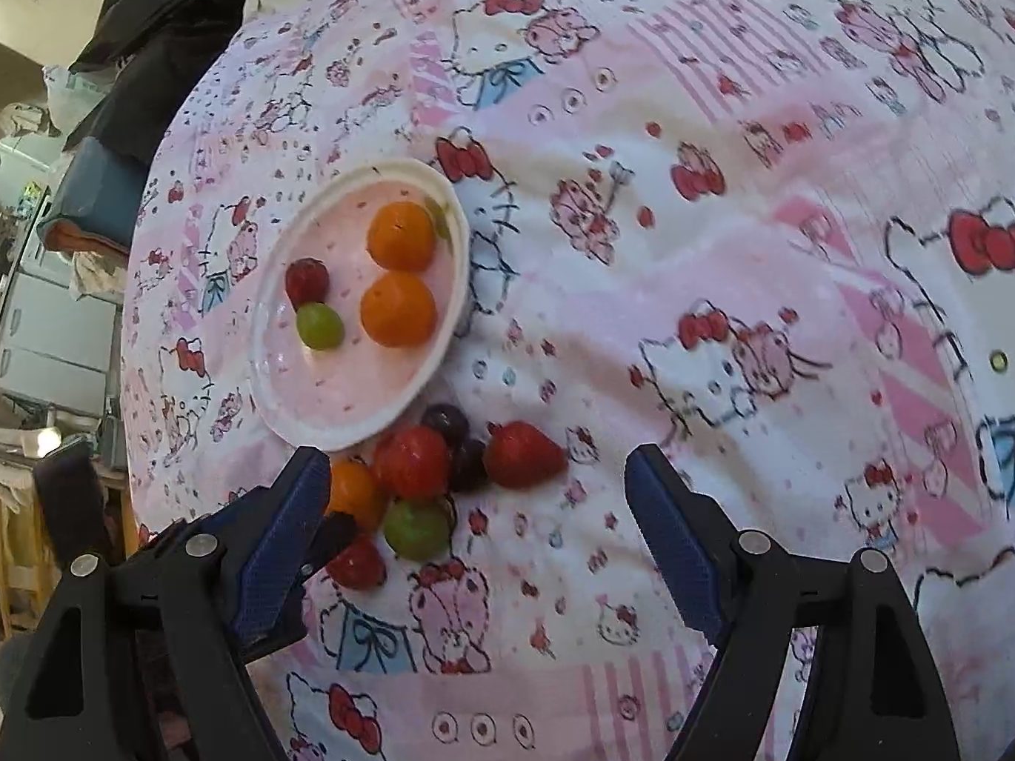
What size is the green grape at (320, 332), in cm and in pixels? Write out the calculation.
Physical span ≈ 3.2 cm
Edges: (320, 303), (320, 351)
Span in the image = 351 - 303 = 48 px
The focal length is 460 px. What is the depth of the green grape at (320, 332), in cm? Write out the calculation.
Depth = focal length * physical span / span in the image = 460 * 3.2 / 48 = 30.7 cm
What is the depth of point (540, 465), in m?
0.189
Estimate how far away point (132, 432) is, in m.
0.413
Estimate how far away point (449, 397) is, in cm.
23.9
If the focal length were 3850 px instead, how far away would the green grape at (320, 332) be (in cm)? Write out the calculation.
Depth = focal length * physical span / span in the image = 3850 * 3.2 / 48 = 256.7 cm
